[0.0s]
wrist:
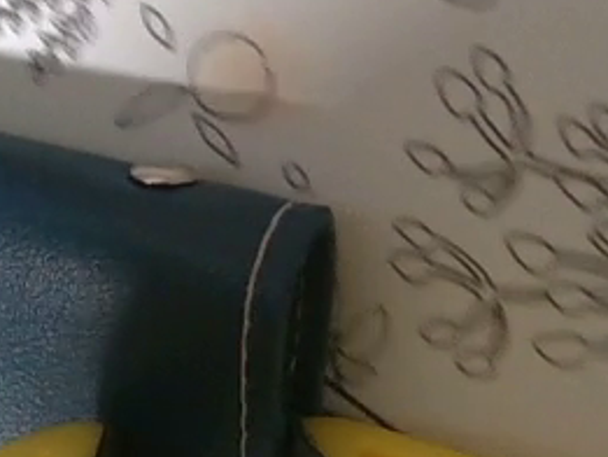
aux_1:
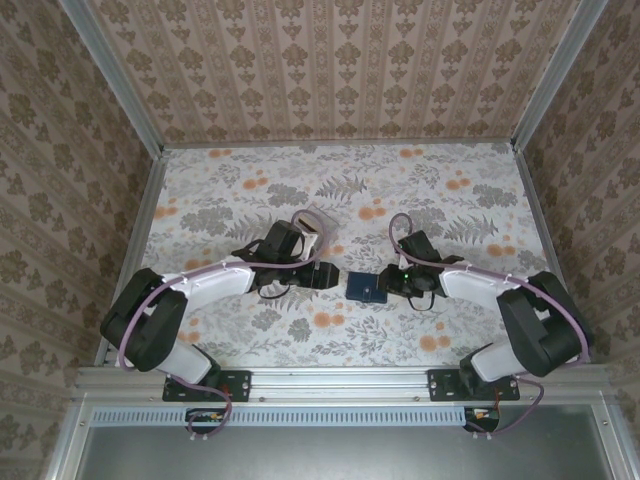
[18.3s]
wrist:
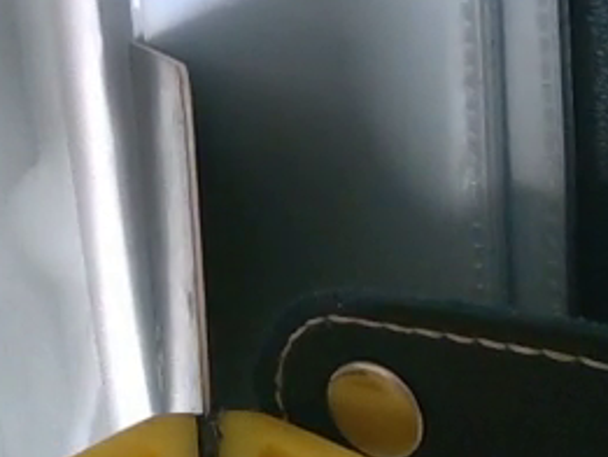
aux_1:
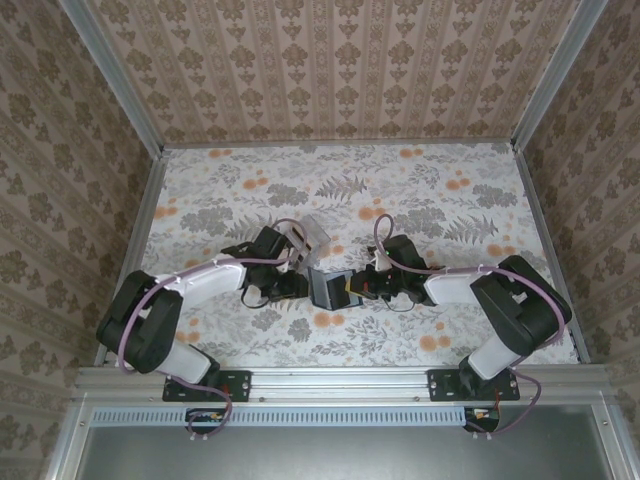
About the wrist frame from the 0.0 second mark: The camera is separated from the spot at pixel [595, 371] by 9 centimetres.
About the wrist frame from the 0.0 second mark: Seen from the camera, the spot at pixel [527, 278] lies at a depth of 9 centimetres.
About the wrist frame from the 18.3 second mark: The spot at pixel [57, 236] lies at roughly 12 centimetres from the camera.
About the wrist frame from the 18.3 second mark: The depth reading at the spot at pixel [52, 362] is 13 centimetres.
